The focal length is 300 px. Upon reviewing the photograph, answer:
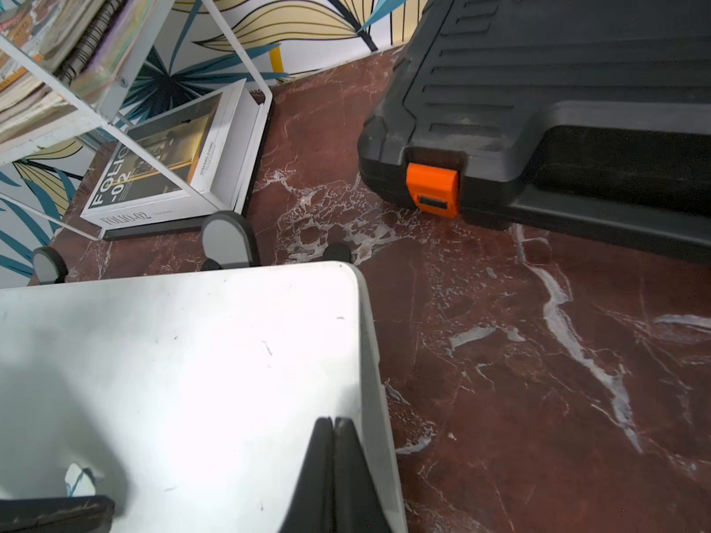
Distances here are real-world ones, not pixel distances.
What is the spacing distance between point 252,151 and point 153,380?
324 millimetres

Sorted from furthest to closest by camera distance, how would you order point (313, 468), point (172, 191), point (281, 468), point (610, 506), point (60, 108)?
point (172, 191) > point (60, 108) > point (610, 506) > point (281, 468) > point (313, 468)

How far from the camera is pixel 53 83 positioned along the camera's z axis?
192 mm

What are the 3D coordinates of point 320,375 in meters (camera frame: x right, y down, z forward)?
(-0.013, 0.037, 0.110)

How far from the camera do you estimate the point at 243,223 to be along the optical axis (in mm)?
142

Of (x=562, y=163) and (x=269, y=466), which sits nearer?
(x=269, y=466)

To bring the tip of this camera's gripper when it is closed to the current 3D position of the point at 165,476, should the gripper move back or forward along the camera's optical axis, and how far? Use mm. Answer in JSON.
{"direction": "forward", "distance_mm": 32}

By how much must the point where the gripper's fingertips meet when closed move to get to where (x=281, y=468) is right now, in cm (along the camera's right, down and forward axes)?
(-2.0, 2.0, 1.4)

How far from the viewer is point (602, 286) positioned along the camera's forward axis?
22.1 centimetres

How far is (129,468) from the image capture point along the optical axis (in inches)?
5.34

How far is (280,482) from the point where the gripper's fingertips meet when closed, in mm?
34

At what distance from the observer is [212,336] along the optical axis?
0.13m

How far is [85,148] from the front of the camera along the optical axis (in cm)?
64.4

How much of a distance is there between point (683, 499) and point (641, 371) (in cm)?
6.0

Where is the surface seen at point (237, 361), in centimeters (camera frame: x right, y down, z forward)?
(-5.0, 3.7, 12.3)

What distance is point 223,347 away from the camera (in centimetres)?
12.7

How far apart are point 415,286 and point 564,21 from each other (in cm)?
20.2

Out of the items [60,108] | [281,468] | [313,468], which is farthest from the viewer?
[60,108]

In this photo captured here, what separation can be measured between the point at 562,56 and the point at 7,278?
88.2cm

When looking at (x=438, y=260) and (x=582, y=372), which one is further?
(x=438, y=260)

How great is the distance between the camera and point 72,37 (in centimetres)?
20.0

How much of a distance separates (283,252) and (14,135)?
262 millimetres

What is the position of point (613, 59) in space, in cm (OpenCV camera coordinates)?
(15.5, -11.7, 19.2)

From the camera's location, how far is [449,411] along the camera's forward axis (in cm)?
22.3

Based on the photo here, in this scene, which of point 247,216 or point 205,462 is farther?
point 247,216

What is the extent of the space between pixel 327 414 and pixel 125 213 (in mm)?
445

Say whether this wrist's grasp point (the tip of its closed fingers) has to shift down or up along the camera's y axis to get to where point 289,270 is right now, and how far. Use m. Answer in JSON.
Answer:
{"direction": "up", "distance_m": 0.048}
